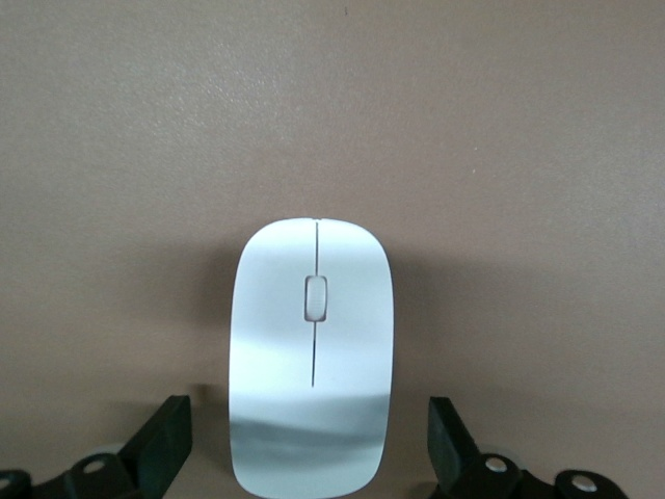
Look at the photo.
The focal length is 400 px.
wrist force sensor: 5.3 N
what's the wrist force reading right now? The wrist force sensor reads 5.3 N.
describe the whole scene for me A white computer mouse lies on a plain brownish surface, between two black gripper fingers at the bottom corners. The mouse has a scroll wheel and a split line between its buttons, and soft shadows fall on either side of it. The rest of the surface is mostly empty.
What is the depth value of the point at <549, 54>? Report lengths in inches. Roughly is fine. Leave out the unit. 6
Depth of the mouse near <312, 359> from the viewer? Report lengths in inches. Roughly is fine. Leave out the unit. 5
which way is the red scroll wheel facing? The scroll wheel is white, not red.
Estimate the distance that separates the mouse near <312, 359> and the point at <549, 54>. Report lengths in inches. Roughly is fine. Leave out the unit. 6
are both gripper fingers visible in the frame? Yes, one shows at the lower left and the other at the lower right.
